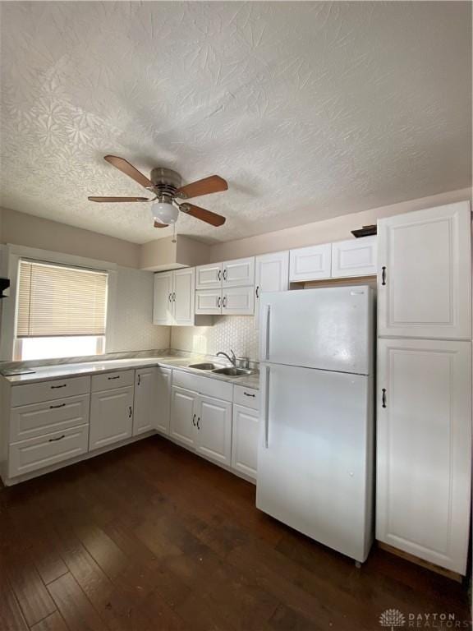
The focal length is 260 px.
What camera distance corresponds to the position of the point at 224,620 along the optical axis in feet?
4.16

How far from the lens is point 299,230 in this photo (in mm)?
2863

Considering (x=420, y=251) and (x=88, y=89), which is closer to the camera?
(x=88, y=89)

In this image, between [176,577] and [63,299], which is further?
[63,299]

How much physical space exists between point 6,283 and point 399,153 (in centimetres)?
343

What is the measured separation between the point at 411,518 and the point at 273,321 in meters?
1.50

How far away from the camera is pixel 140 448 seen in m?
2.99

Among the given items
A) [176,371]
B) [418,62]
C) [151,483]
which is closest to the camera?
[418,62]

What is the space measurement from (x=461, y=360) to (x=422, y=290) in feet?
1.47

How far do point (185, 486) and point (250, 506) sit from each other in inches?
24.0

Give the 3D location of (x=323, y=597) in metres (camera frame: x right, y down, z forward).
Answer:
(0.47, 1.53, 1.39)

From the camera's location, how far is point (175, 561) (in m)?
1.58

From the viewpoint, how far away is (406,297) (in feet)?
5.34

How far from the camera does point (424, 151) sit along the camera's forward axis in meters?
1.56

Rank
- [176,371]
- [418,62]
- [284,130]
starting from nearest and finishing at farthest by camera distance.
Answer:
[418,62] < [284,130] < [176,371]

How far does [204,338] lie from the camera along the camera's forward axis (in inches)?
144

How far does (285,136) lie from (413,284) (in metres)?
1.19

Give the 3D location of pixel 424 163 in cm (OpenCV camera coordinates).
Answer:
(123, -99, 167)

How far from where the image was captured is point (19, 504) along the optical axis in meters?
2.03

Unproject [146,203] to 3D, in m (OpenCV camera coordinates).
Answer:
(-0.84, -1.05, 2.39)

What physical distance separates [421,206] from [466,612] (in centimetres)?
259

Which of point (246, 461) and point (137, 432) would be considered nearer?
point (246, 461)

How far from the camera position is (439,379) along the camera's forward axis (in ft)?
4.96
